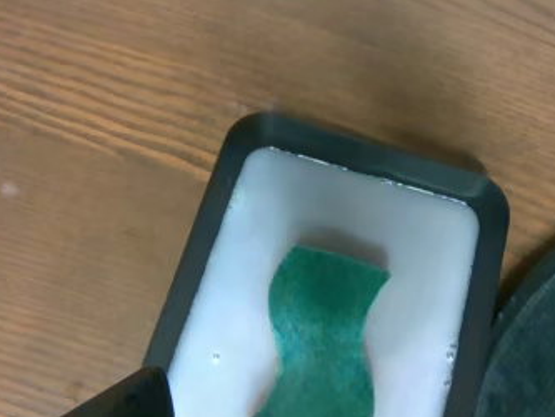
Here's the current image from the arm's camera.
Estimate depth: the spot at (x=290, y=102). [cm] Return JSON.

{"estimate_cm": 39.9}

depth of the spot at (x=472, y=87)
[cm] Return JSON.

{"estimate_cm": 39.8}

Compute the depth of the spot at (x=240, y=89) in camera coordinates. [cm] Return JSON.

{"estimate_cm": 40.3}

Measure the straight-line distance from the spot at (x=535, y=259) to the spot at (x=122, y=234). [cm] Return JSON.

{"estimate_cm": 28.1}

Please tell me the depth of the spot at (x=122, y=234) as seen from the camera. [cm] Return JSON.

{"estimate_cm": 37.5}

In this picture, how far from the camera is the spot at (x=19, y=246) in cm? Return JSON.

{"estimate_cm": 37.4}

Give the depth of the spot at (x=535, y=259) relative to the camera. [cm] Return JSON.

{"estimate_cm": 35.9}

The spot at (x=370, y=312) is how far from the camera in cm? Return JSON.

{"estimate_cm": 35.0}

